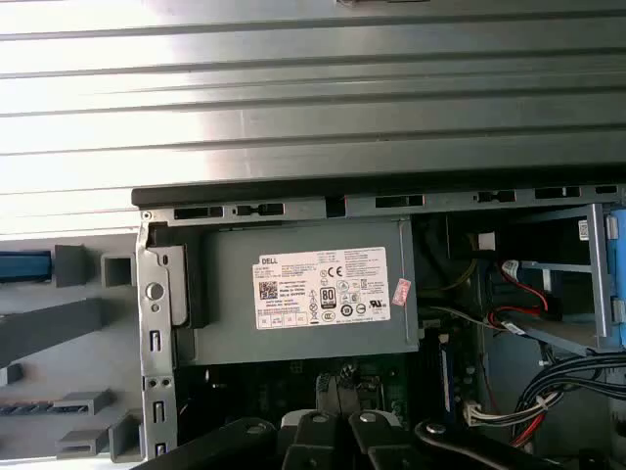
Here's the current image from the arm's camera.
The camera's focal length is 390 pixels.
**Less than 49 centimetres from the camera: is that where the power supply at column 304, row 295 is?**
yes

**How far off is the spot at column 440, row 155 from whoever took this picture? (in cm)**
~38.4 centimetres

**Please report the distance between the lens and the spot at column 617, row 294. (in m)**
~0.219 metres

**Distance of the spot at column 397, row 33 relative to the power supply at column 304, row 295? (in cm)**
~30.4 centimetres

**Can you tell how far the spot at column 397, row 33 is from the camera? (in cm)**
~38.7 centimetres

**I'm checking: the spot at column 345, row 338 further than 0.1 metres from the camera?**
yes

